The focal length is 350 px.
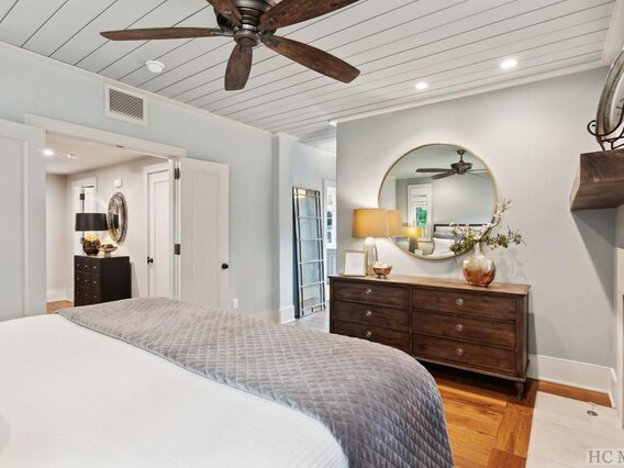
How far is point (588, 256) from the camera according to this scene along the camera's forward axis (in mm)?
2771

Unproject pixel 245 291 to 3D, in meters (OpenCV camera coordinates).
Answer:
(-0.84, 0.73, 4.35)

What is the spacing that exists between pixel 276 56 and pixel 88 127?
1675mm

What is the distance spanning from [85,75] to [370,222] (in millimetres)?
2793

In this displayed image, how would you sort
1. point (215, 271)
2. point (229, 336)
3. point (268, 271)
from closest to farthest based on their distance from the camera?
point (229, 336)
point (215, 271)
point (268, 271)

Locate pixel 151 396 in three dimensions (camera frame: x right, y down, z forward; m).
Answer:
(-0.48, 0.48, 1.02)

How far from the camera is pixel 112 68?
2.77m

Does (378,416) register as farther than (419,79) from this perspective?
No

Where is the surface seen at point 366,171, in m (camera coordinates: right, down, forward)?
(0.60, -0.69, 3.88)

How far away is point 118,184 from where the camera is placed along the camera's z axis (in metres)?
5.34

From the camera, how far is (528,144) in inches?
118

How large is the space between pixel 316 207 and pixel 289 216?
0.91 m

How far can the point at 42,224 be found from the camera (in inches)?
102

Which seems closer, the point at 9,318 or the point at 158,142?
the point at 9,318

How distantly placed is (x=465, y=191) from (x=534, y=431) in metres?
1.96

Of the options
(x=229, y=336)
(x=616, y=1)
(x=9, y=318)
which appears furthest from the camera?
(x=9, y=318)

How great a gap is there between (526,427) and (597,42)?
8.60ft

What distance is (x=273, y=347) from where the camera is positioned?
1389 mm

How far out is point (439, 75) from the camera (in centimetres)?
291

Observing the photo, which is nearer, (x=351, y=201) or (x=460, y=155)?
(x=460, y=155)

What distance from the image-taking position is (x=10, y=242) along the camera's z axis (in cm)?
238

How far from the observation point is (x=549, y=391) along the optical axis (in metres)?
2.75

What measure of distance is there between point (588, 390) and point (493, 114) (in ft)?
7.84
